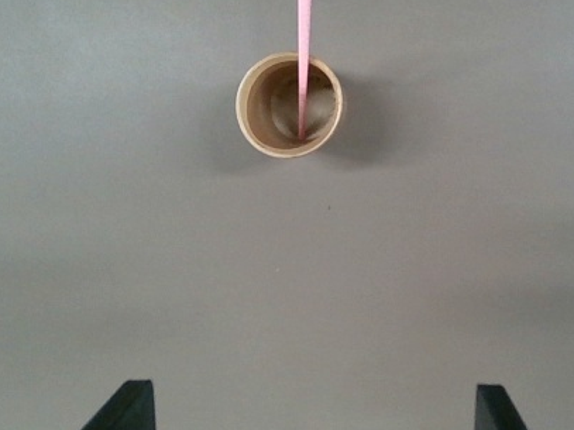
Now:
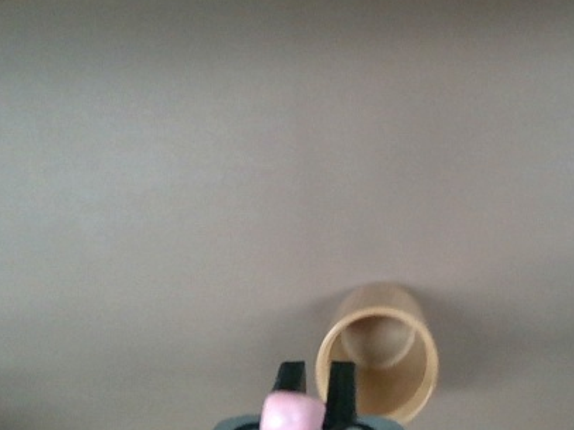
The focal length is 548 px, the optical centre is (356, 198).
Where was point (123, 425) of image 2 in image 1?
[85, 192]
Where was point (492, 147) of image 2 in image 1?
out of view
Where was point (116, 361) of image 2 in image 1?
[77, 135]
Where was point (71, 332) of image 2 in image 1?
[34, 106]
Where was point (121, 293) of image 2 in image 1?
[80, 72]
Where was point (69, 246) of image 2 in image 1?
[30, 25]
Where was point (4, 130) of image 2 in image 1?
out of view
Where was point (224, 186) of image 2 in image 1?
out of view
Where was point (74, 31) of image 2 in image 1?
out of view
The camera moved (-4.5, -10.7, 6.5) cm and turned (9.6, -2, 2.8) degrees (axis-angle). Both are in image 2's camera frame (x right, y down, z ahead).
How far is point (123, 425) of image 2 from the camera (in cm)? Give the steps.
Match in image 1: (85, 192)
Lens distortion: small
Corrected for the turn = (85, 192) rotated by (-9.6, 2, -2.8) degrees = (107, 297)
Disparity in y = 297 - 425 = -128 px
Pixels from centre = 297 - 198 = 99 px
Depth = (focal length * move down - pixels from centre * move ahead) / disparity = (548 * (-10.7) - 99 * 6.5) / (-128) = (-5863.6 - 643.5) / (-128) = -6507.1 / (-128) = 50.8 cm
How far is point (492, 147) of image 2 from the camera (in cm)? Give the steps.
Match in image 1: out of view, so can't triangulate
Depth: about 47.7 cm
